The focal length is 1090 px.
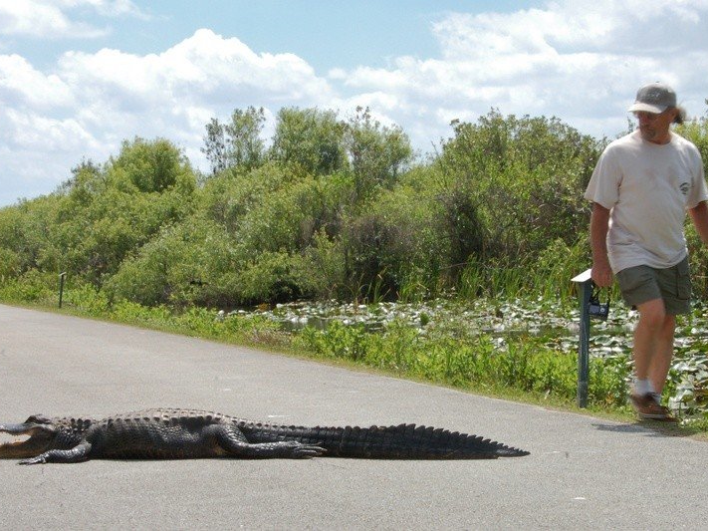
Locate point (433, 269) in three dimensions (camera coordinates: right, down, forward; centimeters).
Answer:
(237, 12, 3257)

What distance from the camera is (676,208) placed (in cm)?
887

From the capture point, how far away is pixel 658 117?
8763 millimetres

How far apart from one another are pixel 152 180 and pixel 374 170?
2542 cm

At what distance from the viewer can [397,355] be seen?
15.0 m

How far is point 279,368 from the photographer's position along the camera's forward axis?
46.4 feet

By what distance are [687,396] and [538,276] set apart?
55.7ft

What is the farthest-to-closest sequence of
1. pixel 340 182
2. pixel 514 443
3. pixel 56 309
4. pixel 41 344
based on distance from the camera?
pixel 340 182 → pixel 56 309 → pixel 41 344 → pixel 514 443

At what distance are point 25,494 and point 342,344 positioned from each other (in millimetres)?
10043

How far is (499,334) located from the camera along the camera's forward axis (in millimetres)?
19615

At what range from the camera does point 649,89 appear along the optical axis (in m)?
8.73

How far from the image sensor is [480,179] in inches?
1308

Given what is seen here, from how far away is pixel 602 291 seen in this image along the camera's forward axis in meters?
22.8

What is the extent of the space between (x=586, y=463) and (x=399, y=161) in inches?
1803

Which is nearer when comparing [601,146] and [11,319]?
[11,319]

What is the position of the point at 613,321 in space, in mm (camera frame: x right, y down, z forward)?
(4849, 1040, 20433)

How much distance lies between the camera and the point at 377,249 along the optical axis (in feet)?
110

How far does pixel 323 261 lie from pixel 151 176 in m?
28.7

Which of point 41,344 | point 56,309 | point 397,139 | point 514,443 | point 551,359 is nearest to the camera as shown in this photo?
point 514,443

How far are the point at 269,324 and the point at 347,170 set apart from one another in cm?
1688

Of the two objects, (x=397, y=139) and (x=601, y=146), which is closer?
(x=601, y=146)

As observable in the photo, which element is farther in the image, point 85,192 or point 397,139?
point 85,192

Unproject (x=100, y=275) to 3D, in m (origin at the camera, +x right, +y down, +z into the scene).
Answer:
(-11.52, 0.45, 49.63)
